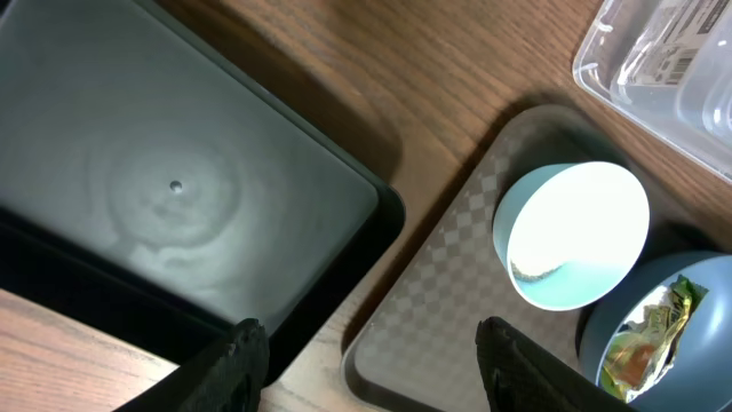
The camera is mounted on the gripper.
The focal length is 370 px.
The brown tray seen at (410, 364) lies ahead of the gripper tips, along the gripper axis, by 17 centimeters.
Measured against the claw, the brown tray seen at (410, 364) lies right.
